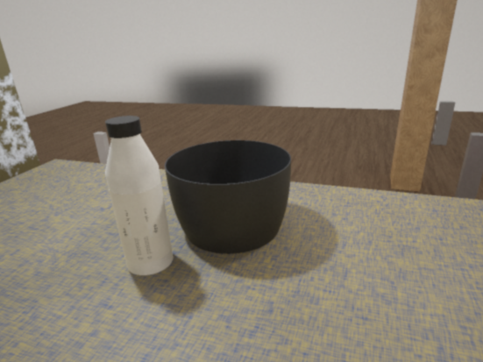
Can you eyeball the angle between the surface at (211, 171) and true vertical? 6 deg.
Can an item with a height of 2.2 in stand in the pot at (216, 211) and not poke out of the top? Yes.
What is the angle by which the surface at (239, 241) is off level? 75 deg.
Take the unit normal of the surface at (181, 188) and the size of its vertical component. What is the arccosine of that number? 89 deg.
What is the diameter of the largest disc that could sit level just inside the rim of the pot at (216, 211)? 5.6 in.
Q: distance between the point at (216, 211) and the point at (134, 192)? 3.2 in.
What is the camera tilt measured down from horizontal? 24 deg.
